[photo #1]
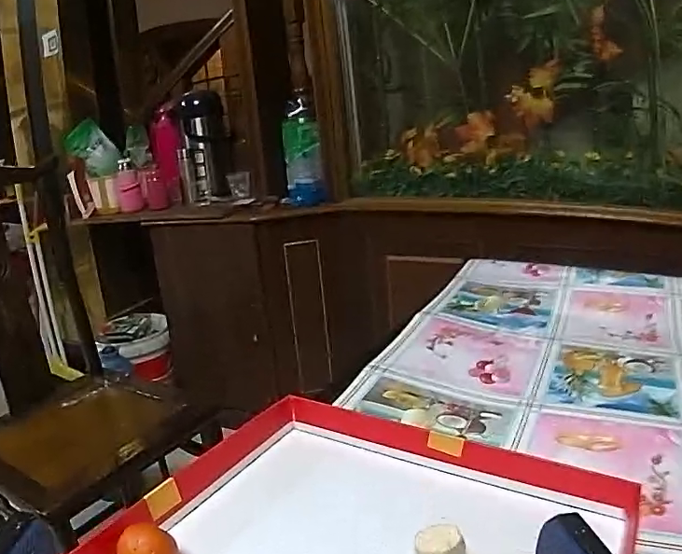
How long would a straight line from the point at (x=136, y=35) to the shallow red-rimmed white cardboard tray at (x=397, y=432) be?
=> 221 centimeters
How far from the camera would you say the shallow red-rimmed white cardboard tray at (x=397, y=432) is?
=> It's roughly 38 centimeters from the lens.
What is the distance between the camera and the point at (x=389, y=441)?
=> About 38 centimeters from the camera.
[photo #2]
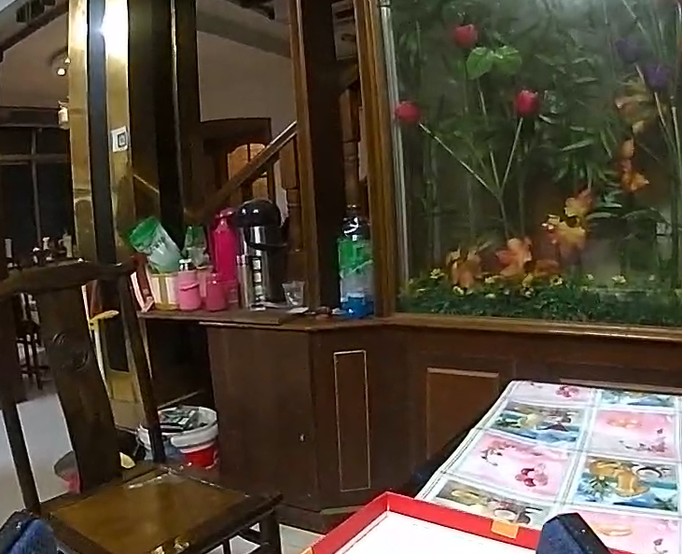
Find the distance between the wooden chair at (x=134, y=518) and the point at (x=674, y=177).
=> They're about 158 centimeters apart.
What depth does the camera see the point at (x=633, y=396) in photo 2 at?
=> Approximately 80 centimeters.
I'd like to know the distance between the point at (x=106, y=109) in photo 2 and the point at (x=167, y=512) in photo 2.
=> Approximately 171 centimeters.
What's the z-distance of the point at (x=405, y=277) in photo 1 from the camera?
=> Close to 158 centimeters.
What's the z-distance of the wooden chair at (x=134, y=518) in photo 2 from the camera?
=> 102 centimeters.
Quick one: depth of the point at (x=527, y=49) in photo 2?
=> About 152 centimeters.
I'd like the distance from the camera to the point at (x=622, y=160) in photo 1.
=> Depth: 135 centimeters.
